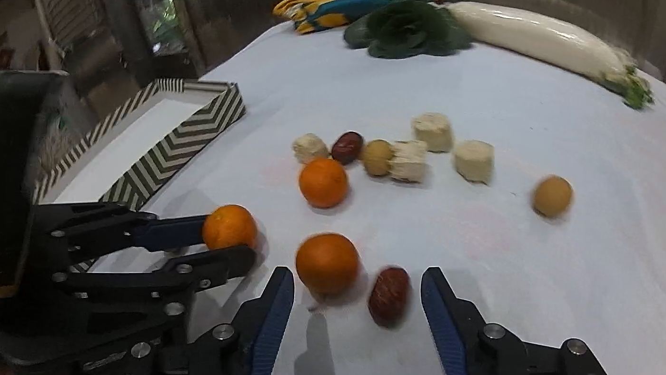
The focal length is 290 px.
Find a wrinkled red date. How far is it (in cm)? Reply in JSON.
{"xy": [388, 299], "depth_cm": 13.1}
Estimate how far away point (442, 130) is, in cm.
20.5
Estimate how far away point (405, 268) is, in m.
0.157
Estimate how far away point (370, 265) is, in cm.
16.1
